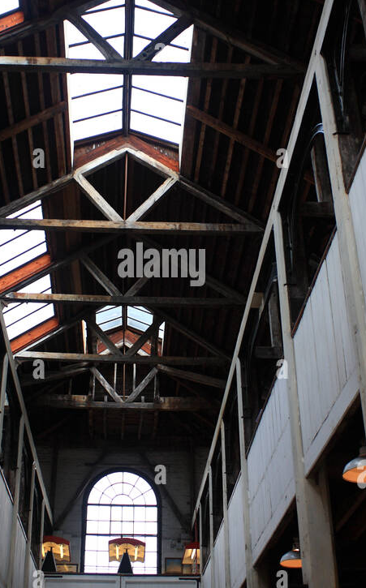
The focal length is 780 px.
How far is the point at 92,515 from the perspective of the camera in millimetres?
27321

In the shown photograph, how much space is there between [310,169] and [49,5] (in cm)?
557

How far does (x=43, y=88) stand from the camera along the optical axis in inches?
607

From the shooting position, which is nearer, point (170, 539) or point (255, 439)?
point (255, 439)

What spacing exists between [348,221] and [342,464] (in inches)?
122

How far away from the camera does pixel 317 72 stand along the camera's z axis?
904 cm

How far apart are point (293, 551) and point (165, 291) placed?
40.4ft

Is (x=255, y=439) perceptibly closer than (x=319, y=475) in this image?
No

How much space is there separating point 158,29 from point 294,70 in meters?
3.96

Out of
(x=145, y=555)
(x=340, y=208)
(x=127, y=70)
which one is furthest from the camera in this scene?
(x=145, y=555)

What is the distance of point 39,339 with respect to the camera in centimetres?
2300

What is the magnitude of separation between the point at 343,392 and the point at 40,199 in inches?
474

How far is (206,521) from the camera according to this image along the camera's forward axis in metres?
22.7

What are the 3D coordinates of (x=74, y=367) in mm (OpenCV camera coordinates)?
(-3363, 2280, 23908)

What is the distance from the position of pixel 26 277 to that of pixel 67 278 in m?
2.21

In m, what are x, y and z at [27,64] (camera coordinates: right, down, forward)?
(-2.64, -3.88, 13.12)

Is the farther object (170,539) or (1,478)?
(170,539)

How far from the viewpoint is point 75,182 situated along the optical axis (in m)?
17.8

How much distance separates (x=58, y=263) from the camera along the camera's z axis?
19913mm

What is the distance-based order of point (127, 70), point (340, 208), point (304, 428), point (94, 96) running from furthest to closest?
point (94, 96) > point (127, 70) > point (304, 428) > point (340, 208)

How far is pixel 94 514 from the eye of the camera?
27324 millimetres

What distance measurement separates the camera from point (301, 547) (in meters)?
8.99

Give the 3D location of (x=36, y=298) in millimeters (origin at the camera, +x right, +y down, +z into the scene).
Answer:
(-3424, 94, 18021)
